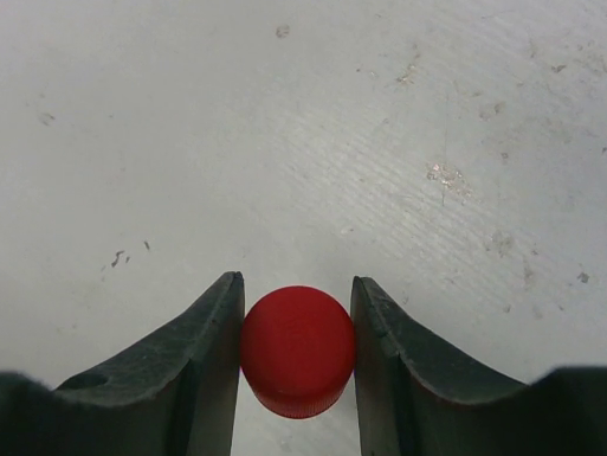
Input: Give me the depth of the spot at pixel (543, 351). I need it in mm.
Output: Approx. 198 mm
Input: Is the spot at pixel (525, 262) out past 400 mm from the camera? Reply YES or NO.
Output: NO
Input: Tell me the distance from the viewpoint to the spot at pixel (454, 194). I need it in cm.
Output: Approx. 21.2 cm
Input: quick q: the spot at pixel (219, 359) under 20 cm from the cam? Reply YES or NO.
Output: YES
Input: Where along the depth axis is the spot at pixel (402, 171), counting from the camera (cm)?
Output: Approx. 21.8 cm
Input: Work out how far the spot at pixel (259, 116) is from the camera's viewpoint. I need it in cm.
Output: Approx. 23.4 cm
